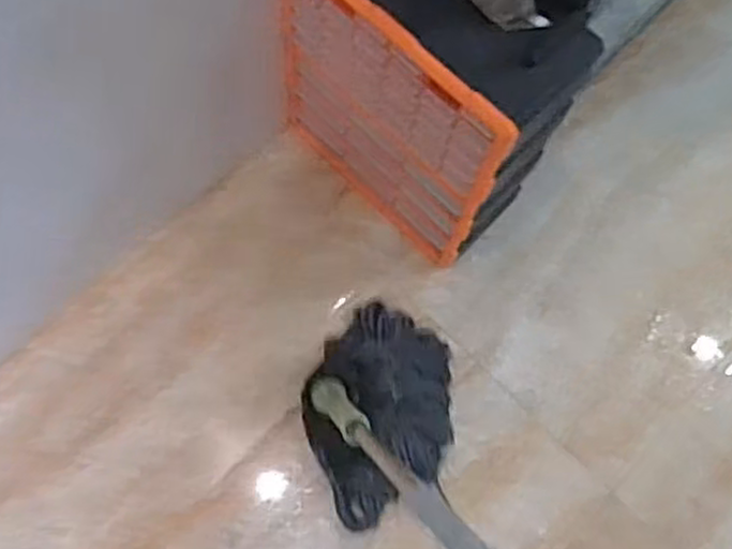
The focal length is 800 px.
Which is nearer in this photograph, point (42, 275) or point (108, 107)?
point (108, 107)

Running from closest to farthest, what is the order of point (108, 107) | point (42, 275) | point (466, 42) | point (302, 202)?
1. point (466, 42)
2. point (108, 107)
3. point (42, 275)
4. point (302, 202)

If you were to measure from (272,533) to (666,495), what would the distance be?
61.4 cm

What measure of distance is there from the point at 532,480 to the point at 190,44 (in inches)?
32.04

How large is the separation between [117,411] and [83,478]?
10.6 centimetres

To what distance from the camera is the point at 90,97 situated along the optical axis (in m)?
1.077

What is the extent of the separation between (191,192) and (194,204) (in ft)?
0.074

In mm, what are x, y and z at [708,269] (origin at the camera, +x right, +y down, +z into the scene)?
(588, -9, 1366)

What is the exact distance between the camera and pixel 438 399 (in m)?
1.224

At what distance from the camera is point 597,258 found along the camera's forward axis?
1359mm

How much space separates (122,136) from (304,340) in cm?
41.0

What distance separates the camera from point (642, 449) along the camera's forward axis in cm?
129.8

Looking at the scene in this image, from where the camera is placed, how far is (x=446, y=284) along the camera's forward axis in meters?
1.305

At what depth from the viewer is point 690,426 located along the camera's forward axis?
1.302m

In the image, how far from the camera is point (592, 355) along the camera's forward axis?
133.1 cm

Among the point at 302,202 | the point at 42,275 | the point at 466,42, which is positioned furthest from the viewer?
the point at 302,202

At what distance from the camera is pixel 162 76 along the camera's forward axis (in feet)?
3.756

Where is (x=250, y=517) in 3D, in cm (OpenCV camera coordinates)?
(-17.0, 35.7, 121.1)

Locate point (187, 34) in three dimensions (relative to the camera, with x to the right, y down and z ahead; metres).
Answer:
(-0.252, -0.337, 1.117)

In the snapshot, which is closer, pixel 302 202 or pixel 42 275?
pixel 42 275

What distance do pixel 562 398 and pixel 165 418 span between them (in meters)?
0.626

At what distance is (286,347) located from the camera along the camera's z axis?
1.249 meters
